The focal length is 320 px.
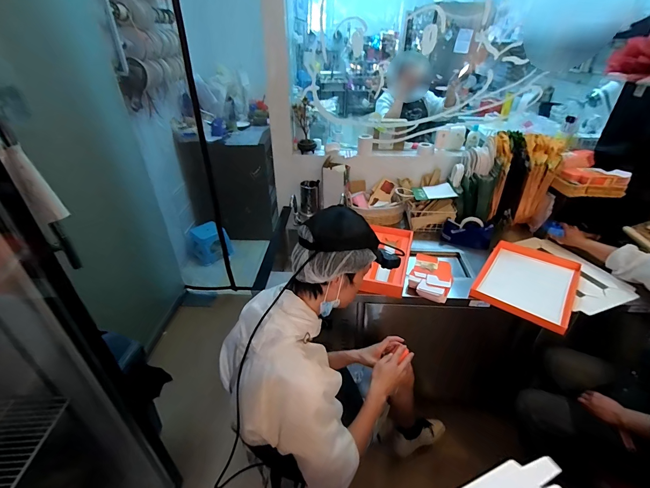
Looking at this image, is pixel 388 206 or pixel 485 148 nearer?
pixel 485 148

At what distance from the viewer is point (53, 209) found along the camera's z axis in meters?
1.11

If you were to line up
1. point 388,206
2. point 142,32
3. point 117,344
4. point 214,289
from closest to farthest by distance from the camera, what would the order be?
point 117,344 → point 388,206 → point 142,32 → point 214,289

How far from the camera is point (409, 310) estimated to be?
6.144 feet

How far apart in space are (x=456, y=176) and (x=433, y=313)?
0.75m

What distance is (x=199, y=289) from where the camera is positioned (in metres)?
2.35

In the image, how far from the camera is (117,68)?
1.70m

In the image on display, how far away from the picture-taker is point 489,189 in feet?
4.79

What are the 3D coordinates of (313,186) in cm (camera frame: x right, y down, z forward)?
(-6.2, -30.8, 168.7)

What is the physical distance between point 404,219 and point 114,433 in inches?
56.67

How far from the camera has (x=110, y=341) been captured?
47.61 inches

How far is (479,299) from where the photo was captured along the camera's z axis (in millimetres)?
1176

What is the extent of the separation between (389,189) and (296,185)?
50.8cm

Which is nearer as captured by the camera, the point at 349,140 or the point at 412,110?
the point at 349,140

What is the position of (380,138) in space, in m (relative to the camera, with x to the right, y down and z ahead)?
(0.295, -0.563, 1.700)

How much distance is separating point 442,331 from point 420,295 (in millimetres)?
681

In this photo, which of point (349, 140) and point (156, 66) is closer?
point (349, 140)

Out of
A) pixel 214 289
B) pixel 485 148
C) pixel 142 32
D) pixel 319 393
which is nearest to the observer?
pixel 319 393

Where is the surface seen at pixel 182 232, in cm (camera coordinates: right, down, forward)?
(-110.8, -8.6, 246.2)

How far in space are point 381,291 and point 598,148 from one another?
4.491 ft

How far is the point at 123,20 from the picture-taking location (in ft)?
5.71

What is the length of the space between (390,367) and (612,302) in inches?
35.91

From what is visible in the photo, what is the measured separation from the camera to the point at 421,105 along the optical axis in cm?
238.4
